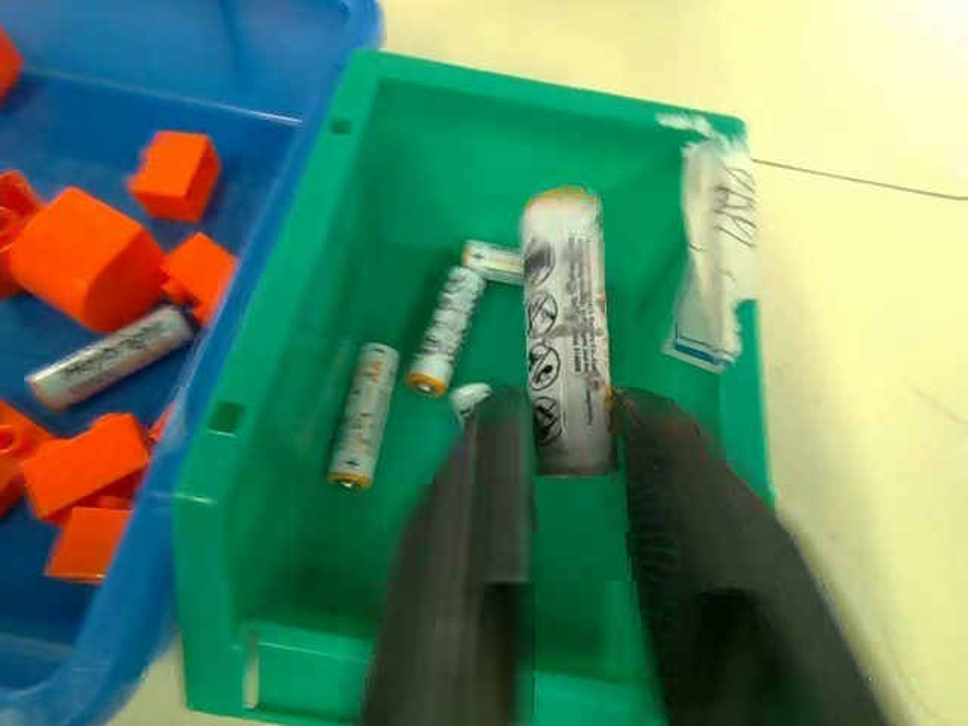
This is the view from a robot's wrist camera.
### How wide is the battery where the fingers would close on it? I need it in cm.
Around 1.5 centimetres, I'd say.

